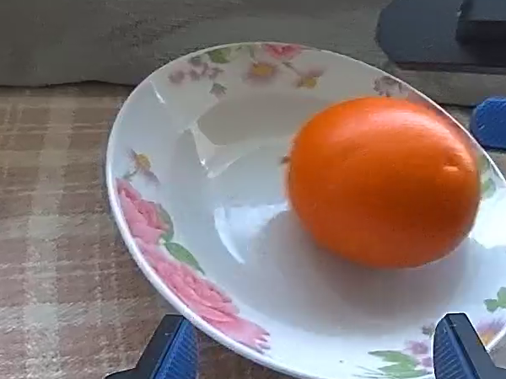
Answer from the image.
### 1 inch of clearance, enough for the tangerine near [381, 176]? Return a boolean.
false

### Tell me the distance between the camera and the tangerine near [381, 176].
6.9 inches

